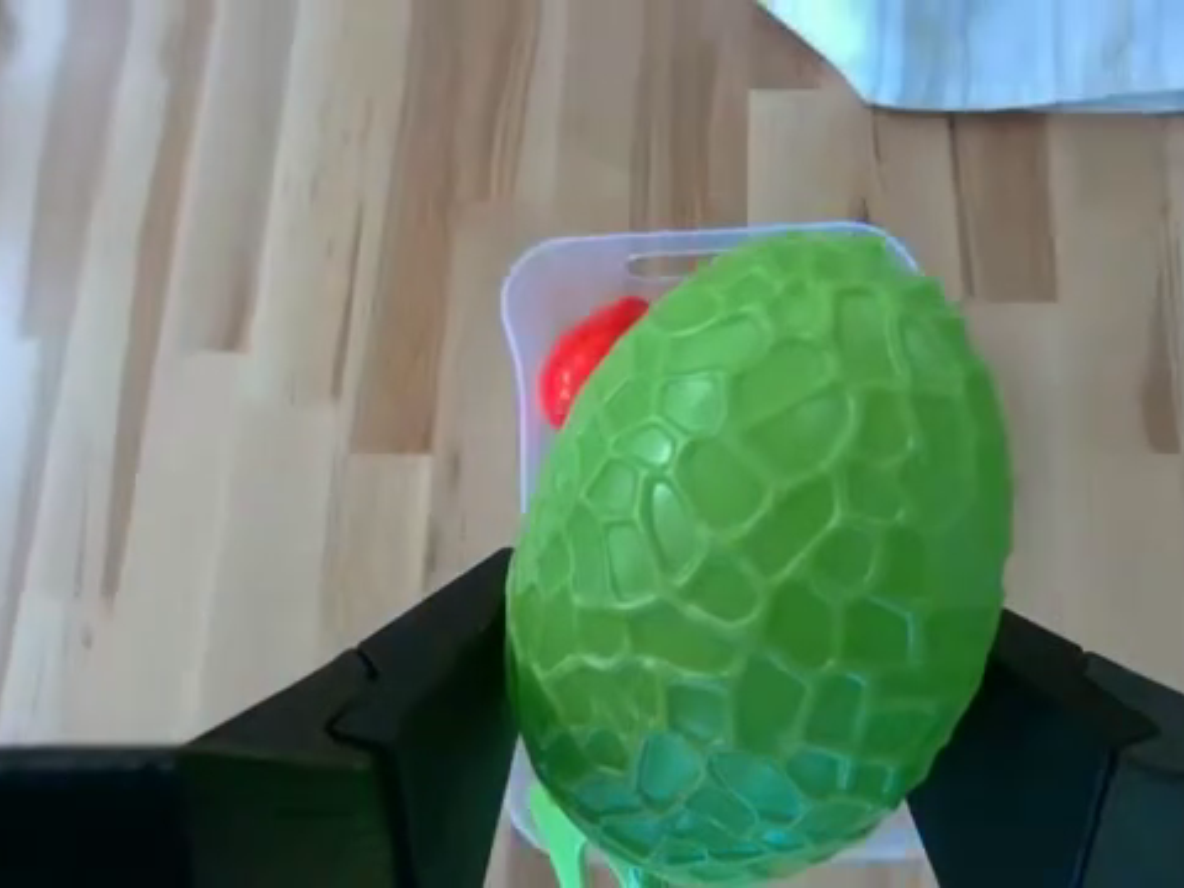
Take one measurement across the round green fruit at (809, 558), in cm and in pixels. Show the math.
Real size ~ 4.7 cm
Edges: (514, 558), (1002, 558)
Size in the image = 1002 - 514 = 488 px
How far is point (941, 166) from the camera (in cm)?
35.3
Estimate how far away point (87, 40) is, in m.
0.40
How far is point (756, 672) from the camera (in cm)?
6.7
